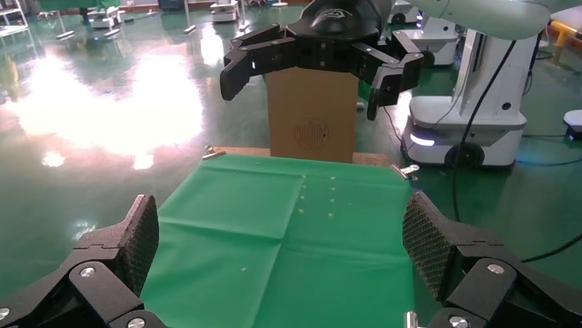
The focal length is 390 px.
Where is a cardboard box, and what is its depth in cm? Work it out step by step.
Position in the image: (310, 95)
Opposite edges: (268, 110), (355, 117)
Apparent size = √((355 - 268)² + (117 - 110)²) = 87 px
Actual size ≈ 39.8 cm
Distance from the camera = focal length · actual size / apparent size = 390 · 39.8 / 87 = 178.4 cm
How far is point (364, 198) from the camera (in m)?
0.973
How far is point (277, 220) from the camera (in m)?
0.903
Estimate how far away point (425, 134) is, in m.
2.317
